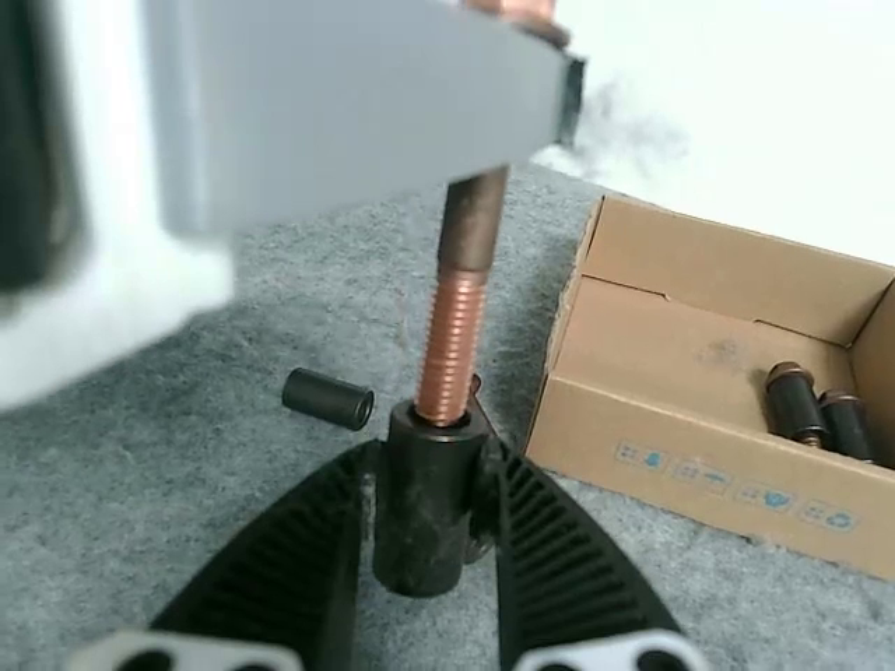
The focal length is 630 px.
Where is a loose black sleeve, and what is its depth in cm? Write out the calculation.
Location: (329, 397)
Edges: (285, 384), (370, 412)
Size in the image = √((370 − 285)² + (412 − 384)²) = 89 px
Physical size ≈ 3.6 cm
Depth = focal length × physical size ÷ size in the image = 630 × 3.6 ÷ 89 = 25.5 cm
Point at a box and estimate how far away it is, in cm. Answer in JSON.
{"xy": [656, 421], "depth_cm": 22.0}
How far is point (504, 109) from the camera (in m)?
0.081
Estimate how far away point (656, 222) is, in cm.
33.1
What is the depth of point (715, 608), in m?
0.219
